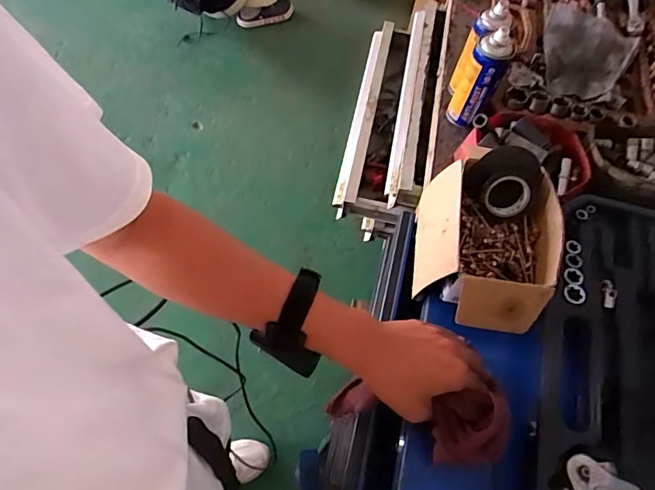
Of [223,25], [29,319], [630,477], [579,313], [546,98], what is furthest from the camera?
[223,25]

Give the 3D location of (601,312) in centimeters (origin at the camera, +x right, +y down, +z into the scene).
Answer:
(30.7, 7.6, 51.7)

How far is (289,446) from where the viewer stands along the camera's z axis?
54.79 inches

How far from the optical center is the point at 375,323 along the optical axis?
1.406 feet

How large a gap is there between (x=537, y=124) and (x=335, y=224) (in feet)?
3.10

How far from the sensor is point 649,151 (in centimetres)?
81.8

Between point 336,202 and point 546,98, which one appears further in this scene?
point 336,202

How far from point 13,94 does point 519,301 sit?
465 mm

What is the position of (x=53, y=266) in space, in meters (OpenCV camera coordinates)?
(-0.162, 0.013, 0.274)

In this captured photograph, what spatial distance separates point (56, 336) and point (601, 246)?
1.895 feet

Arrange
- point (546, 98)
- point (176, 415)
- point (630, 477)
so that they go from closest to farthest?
point (176, 415) → point (630, 477) → point (546, 98)

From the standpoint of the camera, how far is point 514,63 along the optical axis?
37.17 inches

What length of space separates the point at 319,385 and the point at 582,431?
1.03 m

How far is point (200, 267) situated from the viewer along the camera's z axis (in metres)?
0.39

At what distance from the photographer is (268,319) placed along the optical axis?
0.41 metres

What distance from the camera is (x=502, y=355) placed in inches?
20.12

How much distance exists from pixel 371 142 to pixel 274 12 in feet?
4.98

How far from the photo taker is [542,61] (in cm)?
94.8

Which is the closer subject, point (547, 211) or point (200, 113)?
point (547, 211)

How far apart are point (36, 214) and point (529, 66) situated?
963 mm

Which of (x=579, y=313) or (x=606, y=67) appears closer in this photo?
(x=579, y=313)

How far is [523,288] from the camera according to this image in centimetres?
48.5

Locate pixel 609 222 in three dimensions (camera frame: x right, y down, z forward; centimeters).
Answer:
(35.4, -2.8, 58.1)
